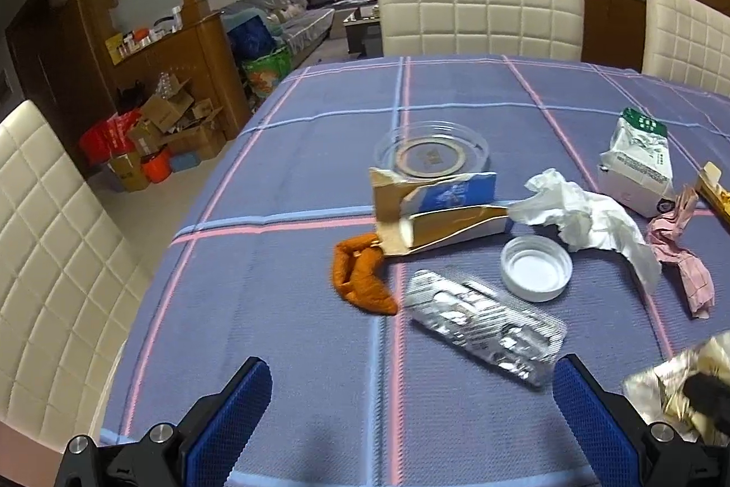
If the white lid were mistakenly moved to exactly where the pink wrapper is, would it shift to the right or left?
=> Right.
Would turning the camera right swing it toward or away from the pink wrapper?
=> Toward.
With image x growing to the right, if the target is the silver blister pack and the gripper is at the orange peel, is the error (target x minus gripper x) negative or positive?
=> Positive.
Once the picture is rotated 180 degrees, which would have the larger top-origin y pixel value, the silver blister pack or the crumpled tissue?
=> The crumpled tissue.
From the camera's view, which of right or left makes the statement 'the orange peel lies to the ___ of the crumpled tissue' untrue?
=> Right.
